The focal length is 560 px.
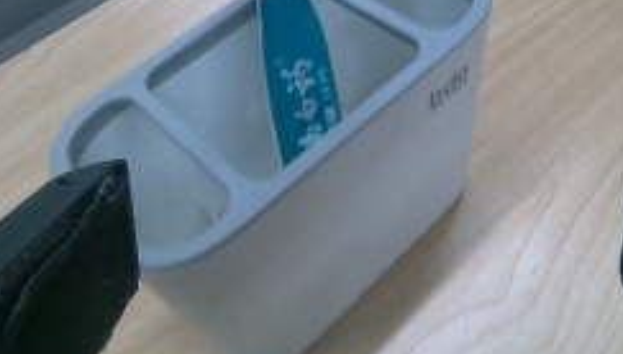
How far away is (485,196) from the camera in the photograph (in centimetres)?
26.7

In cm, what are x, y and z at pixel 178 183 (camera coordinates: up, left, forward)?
(-0.2, 4.8, 20.0)

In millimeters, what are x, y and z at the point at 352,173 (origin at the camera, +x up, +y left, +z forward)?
(1, -13, 172)

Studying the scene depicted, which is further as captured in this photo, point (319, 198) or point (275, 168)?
point (275, 168)

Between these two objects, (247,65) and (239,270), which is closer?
(239,270)

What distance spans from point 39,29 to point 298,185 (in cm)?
150.0

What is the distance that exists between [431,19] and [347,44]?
0.035 meters

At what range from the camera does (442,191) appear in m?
0.242

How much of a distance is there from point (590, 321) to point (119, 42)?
33.0 cm

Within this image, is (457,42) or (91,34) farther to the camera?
(91,34)

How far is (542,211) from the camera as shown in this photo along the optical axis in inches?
10.16

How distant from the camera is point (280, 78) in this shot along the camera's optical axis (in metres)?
0.188

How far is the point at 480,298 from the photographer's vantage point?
0.785 ft

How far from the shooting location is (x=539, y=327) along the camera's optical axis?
0.751 ft

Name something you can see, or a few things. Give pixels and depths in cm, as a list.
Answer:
- tube (293, 62): 18.5 cm
- holder (339, 216): 18.4 cm

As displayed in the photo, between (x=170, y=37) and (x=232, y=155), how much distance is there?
0.180m

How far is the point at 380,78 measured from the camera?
0.213m

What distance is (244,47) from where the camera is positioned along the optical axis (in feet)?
0.684
